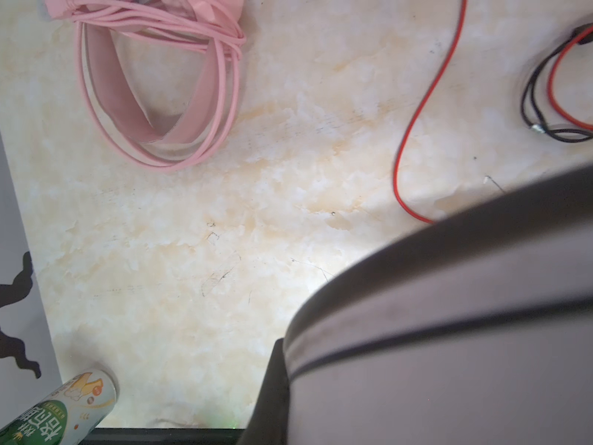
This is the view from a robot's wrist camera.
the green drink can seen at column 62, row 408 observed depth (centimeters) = 29.1
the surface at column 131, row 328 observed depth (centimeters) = 33.4
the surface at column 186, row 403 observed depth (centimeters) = 33.3
